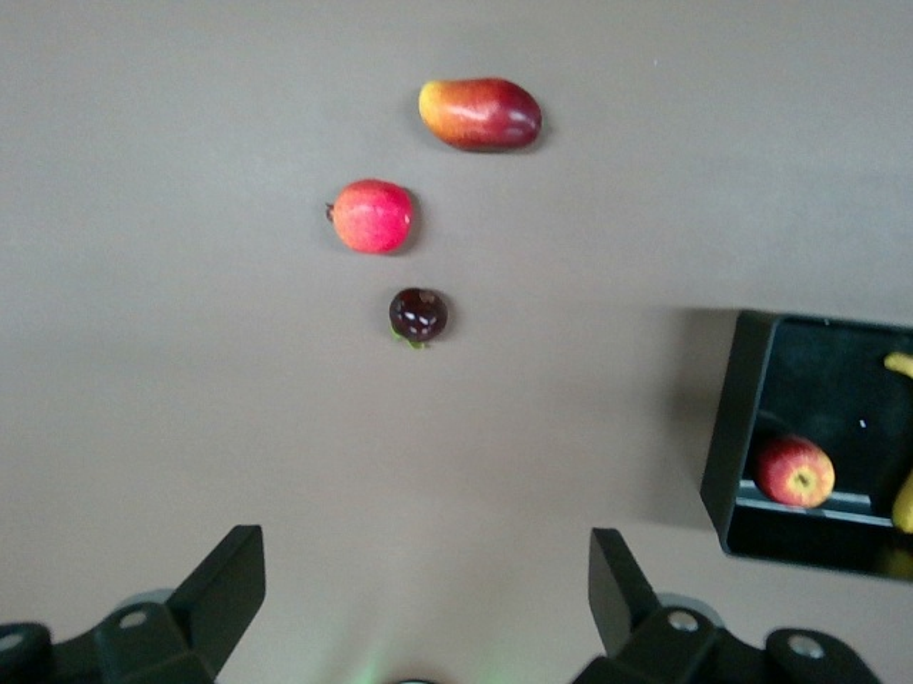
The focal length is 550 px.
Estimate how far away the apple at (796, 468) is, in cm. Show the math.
Physical span ≈ 7.0 cm
Opposite edges: (792, 507), (800, 437)
Span in pixels = √((800 − 792)² + (507 − 437)²) = 70 px
Depth = focal length × physical span ÷ span in pixels = 550 × 7.0 ÷ 70 = 55.0 cm
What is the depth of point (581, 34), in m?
0.545
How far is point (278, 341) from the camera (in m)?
0.643
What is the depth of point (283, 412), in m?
0.660
